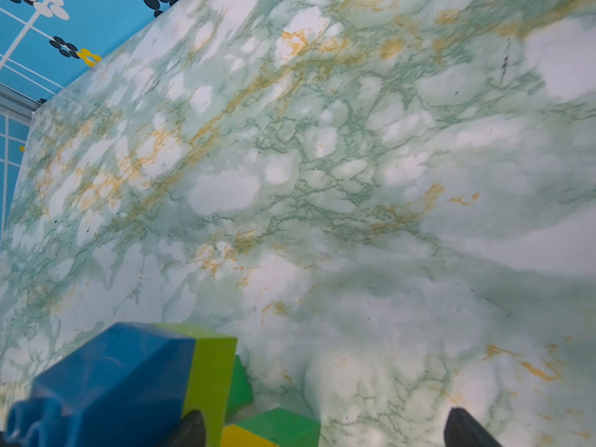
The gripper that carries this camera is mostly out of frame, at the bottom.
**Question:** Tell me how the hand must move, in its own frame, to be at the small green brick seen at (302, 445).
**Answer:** Left 0.9 cm; down 6.0 cm; forward 3.3 cm

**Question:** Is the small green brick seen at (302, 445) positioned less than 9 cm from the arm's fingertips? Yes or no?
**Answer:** Yes

